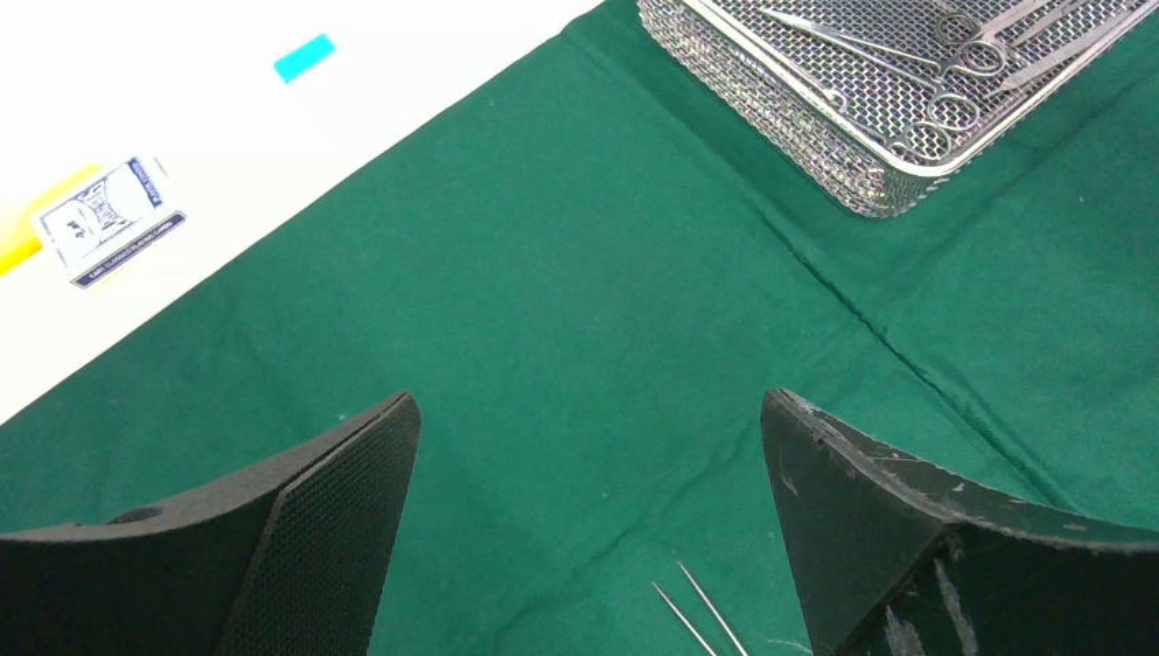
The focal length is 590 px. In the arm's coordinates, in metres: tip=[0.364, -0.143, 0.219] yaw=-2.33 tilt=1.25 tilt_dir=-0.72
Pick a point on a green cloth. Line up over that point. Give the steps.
Green cloth: at (581, 269)
Where the gripper would land: (632, 492)
Offset right in the image ≈ -0.030 m
Offset up in the image ≈ 0.137 m
Image right, in the arm's axes = (cos(yaw), sin(yaw)) = (cos(-2.33), sin(-2.33)) = (-0.688, -0.725)
Image up, in the arm's axes = (-sin(yaw), cos(yaw)) = (0.725, -0.688)
Move = offset right × image right + offset up × image up = -0.030 × (-0.688, -0.725) + 0.137 × (0.725, -0.688) = (0.120, -0.073) m
New position = tip + move = (0.364, -0.143) + (0.120, -0.073) = (0.484, -0.216) m
Length of the move = √(0.120² + (-0.073)²) = 0.140 m
Lined up already (within 0.02 m)? 0.140 ≥ 0.02, so no
